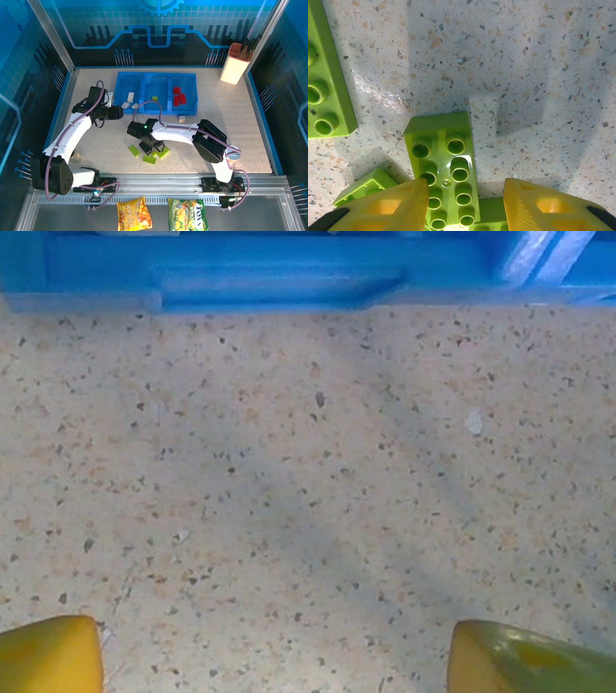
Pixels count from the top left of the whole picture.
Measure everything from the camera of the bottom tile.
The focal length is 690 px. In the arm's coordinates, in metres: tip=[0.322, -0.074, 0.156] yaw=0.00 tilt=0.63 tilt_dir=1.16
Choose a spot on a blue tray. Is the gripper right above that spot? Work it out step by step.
Blue tray: at (229, 274)
Where the gripper would land: (157, 545)
Error right in the picture ≈ 0.012 m
Error up in the picture ≈ 0.078 m
Picture right, in the arm's axes = (cos(yaw), sin(yaw)) = (cos(0.00), sin(0.00)) = (1.000, 0.000)
Picture up, in the arm's axes = (-sin(yaw), cos(yaw)) = (0.000, 1.000)
Move = error right * picture right + error up * picture up = 0.012 * (1.000, 0.000) + 0.078 * (0.000, 1.000) = (0.012, 0.078) m
Target = tip + move = (0.322, -0.074) + (0.012, 0.078) = (0.334, 0.004) m
Length of the move = sqrt(0.012^2 + 0.078^2) = 0.079 m
Lined up (within 0.02 m)? 0.079 >= 0.02, so no
